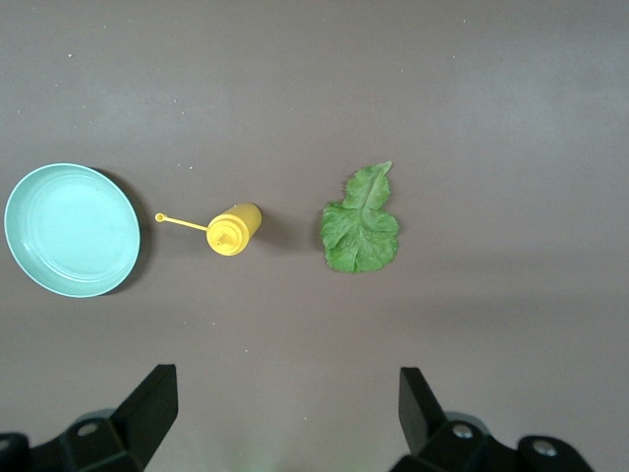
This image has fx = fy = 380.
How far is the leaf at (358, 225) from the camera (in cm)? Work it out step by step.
Physical size ≈ 14.0 cm
Edges: (353, 177), (364, 271)
Apparent size = √((364 − 353)² + (271 − 177)²) = 95 px
Distance = focal length × physical size / apparent size = 380 × 14.0 / 95 = 56.0 cm
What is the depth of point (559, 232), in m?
0.558
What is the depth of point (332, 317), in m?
0.591
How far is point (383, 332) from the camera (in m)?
0.594
